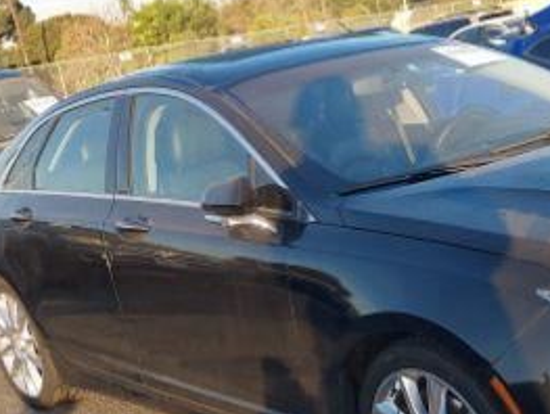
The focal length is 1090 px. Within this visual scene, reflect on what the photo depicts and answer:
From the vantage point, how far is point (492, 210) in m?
3.23

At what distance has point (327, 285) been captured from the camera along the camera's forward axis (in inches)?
136

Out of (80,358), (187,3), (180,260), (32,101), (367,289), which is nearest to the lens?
(367,289)

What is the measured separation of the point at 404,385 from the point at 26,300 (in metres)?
2.70

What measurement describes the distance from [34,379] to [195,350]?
1.77 meters

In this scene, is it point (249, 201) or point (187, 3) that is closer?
point (249, 201)

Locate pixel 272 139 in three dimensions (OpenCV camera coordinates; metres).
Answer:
(0.00, -0.23, 3.90)

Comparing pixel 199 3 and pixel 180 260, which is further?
pixel 199 3

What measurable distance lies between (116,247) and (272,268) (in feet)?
3.49

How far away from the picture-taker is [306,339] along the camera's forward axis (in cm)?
359

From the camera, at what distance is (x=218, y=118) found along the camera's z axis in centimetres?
411

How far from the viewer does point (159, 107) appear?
4.49 m

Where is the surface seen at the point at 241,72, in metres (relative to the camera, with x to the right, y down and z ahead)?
(-0.12, -0.52, 4.36)

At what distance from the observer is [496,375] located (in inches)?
114

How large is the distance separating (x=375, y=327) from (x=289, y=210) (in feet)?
1.94

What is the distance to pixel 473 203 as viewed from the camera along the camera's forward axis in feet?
10.9

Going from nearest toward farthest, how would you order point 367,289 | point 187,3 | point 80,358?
point 367,289, point 80,358, point 187,3

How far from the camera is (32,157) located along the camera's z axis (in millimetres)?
5545

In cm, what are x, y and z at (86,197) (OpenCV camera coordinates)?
(-80, -3, 487)

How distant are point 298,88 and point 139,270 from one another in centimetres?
96

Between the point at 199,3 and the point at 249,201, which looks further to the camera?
the point at 199,3

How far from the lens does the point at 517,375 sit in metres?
2.84

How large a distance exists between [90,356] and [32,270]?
1.94 feet
